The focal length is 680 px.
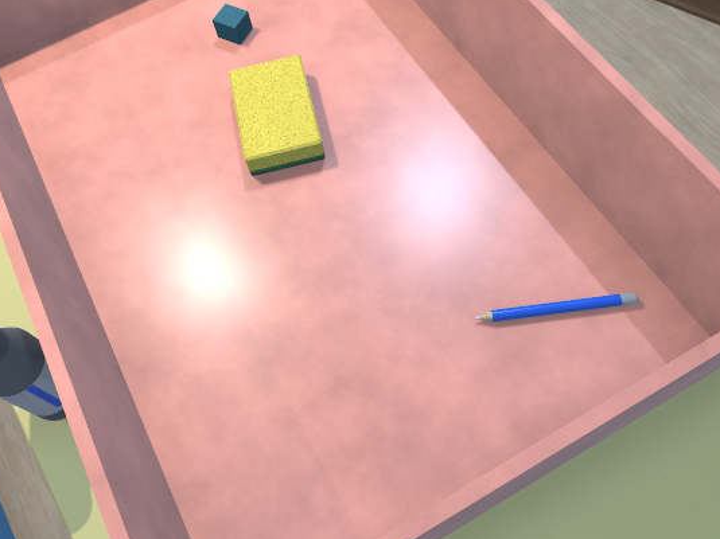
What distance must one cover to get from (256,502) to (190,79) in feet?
1.276

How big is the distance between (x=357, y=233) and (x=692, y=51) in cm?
113.4

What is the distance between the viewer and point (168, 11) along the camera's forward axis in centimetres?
67.4

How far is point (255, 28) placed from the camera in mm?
654

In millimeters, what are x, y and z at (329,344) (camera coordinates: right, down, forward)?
(-23, 56, 504)

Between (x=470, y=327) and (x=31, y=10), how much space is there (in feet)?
1.684

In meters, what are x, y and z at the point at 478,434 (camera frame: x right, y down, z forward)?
(0.081, 0.114, 0.466)

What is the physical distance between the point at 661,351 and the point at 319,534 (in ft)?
0.884

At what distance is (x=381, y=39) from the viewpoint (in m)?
0.634

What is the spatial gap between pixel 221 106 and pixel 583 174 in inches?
12.60

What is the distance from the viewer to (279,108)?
1.887ft

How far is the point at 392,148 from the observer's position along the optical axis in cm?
57.8

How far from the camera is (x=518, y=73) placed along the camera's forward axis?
54.3 cm

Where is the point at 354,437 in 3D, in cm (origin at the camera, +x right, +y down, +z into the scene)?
(-0.4, 11.8, 47.2)

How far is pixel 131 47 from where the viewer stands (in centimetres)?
65.6

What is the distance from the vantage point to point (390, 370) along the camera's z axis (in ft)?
1.612

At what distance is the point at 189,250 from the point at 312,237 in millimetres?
102

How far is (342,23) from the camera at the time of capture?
2.124 ft
